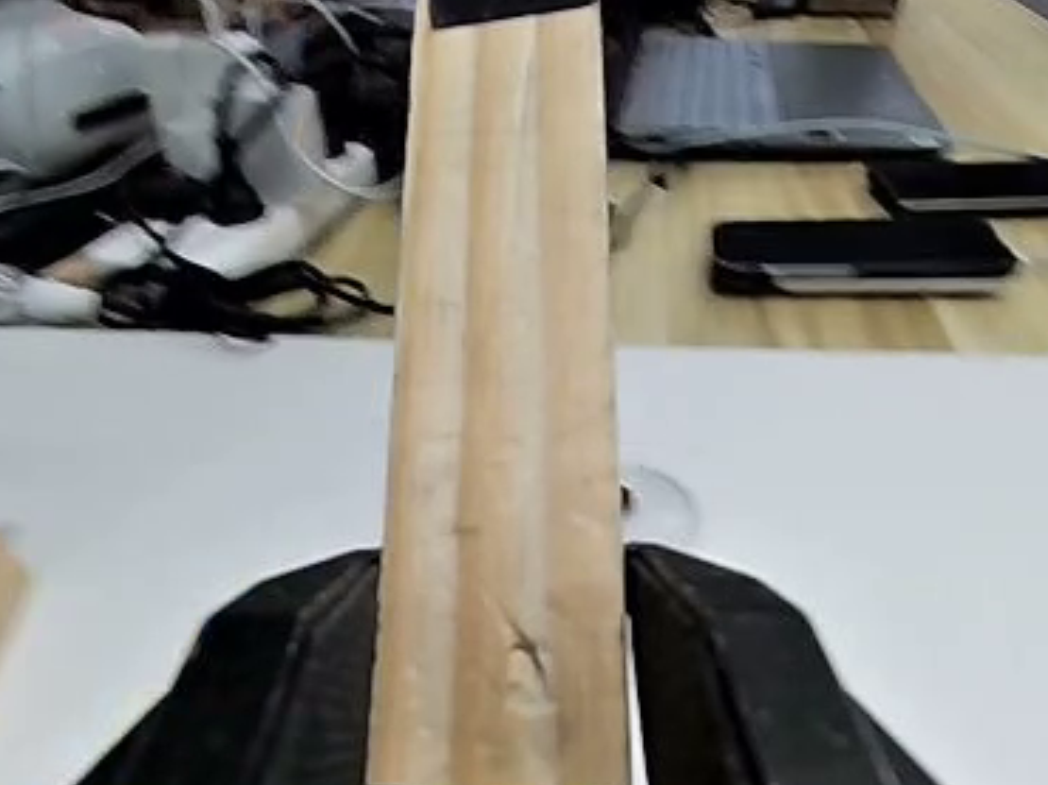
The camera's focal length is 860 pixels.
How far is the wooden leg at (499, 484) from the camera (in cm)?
10.9
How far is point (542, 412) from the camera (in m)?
0.111
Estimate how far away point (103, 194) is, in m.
0.581
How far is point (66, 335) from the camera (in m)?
0.460
